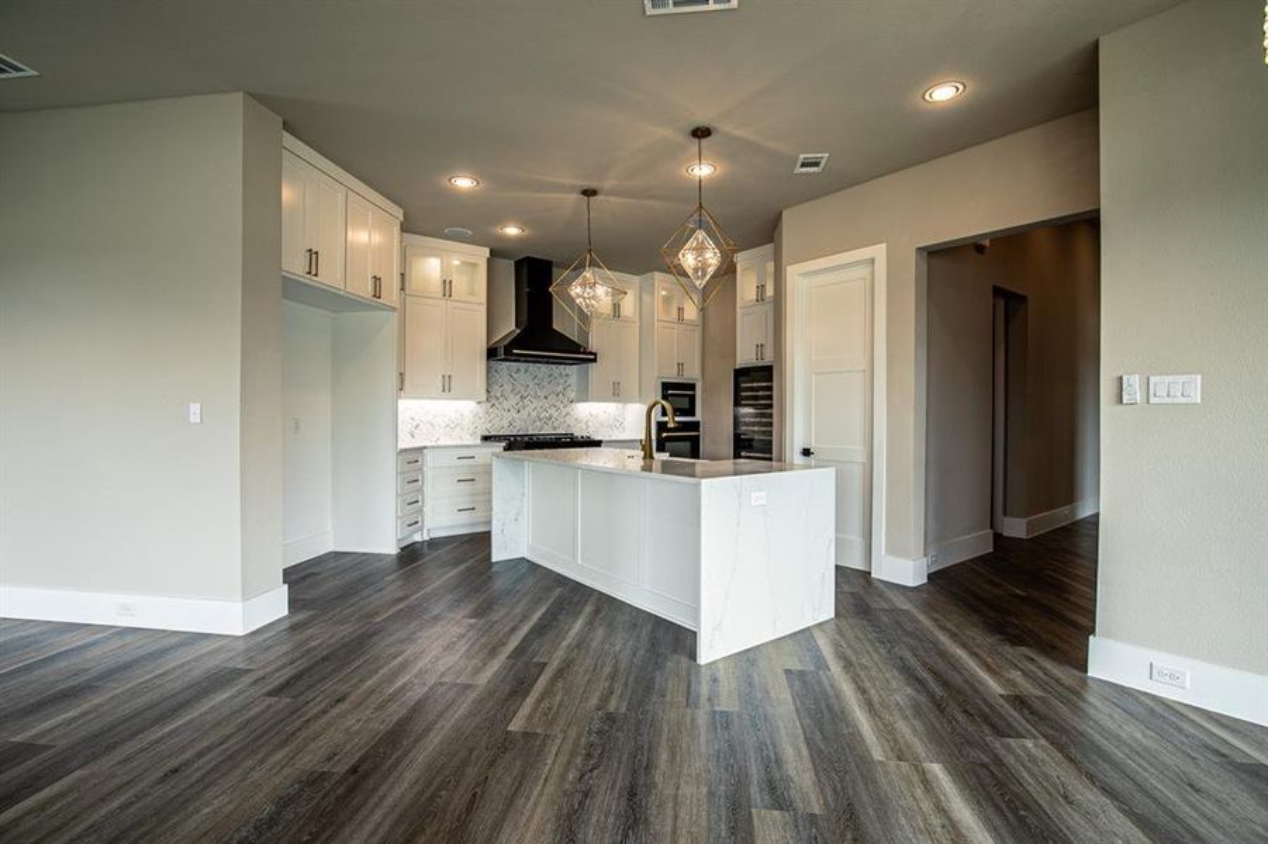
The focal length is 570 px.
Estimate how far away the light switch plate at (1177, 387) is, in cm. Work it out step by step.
Opposite edges: (1148, 389), (1201, 389)
Actual size ≈ 22.1 cm
Size in the image = 1201 − 1148 = 53 px
Depth = focal length × actual size / size in the image = 570 × 22.1 / 53 = 237.7 cm
